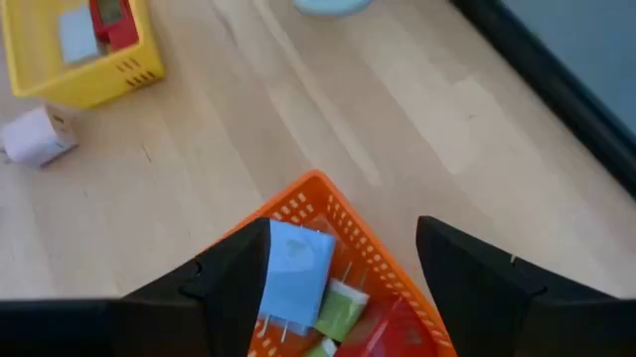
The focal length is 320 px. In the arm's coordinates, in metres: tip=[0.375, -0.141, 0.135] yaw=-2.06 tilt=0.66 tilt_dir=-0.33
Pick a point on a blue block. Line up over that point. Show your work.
Blue block: pixel (301, 251)
Where the gripper would land: (353, 254)
Gap right in the image ≈ -0.031 m
Gap up in the image ≈ -0.001 m
Image right, in the arm's axes = (cos(yaw), sin(yaw)) = (cos(-2.06), sin(-2.06)) = (-0.470, -0.883)
Image up, in the arm's axes = (-sin(yaw), cos(yaw)) = (0.883, -0.470)
Move = gap right × image right + gap up × image up = -0.031 × (-0.470, -0.883) + (-0.001) × (0.883, -0.470) = (0.014, 0.028) m
Goal = tip + move = (0.375, -0.141) + (0.014, 0.028) = (0.389, -0.113) m
Distance to move = √(0.014² + 0.028²) = 0.031 m
Lined up before the move (within 0.02 m)? 0.031 ≥ 0.02, so no
